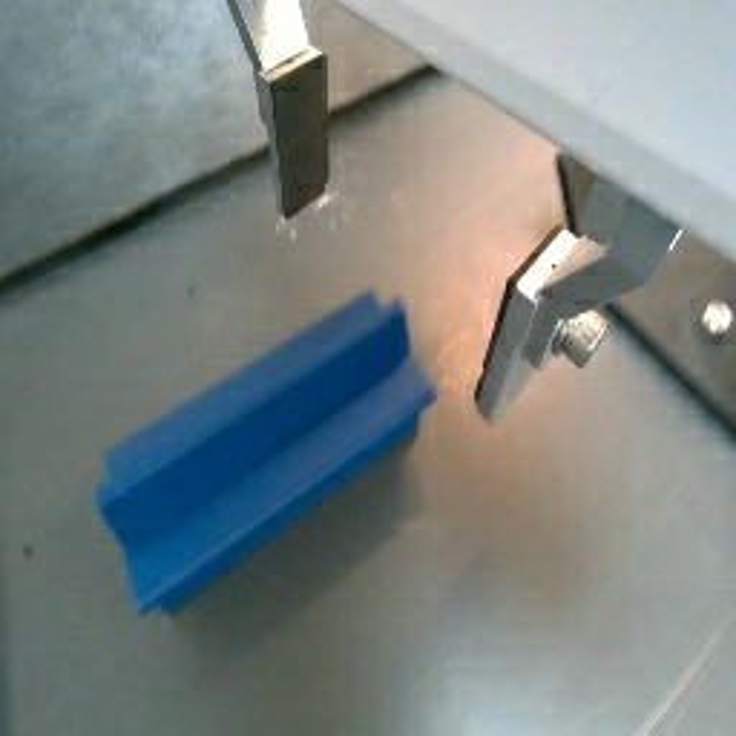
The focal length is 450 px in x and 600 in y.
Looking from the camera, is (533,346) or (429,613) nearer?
(533,346)

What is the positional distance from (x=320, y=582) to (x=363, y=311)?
0.232 feet

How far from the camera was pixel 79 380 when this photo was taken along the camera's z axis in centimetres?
19.0

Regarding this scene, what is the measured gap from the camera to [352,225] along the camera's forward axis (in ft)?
0.753

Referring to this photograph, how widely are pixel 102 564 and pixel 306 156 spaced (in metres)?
0.126

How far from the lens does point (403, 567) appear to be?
150mm

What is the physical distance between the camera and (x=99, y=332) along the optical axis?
0.202 meters

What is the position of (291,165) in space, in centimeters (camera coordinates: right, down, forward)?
(-2.3, -5.2, 15.1)

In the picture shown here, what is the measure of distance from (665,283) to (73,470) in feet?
0.825

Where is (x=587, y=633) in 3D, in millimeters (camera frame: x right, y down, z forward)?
(71, 62, 139)

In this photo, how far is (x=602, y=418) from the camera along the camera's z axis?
174 millimetres

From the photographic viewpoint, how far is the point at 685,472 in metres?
0.163

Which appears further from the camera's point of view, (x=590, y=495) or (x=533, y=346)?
(x=590, y=495)

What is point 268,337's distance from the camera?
197mm

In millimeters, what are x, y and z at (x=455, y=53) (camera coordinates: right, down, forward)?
(15, -38, 72)

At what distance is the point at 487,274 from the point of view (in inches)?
8.31

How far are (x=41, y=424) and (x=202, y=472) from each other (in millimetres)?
98

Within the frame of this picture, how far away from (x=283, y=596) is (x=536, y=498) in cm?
9.1

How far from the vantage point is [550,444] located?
17.0cm

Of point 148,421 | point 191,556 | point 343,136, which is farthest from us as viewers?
point 343,136

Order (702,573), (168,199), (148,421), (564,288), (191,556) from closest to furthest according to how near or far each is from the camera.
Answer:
(564,288), (191,556), (702,573), (148,421), (168,199)

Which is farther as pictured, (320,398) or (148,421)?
(148,421)

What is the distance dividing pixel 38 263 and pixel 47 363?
0.047m
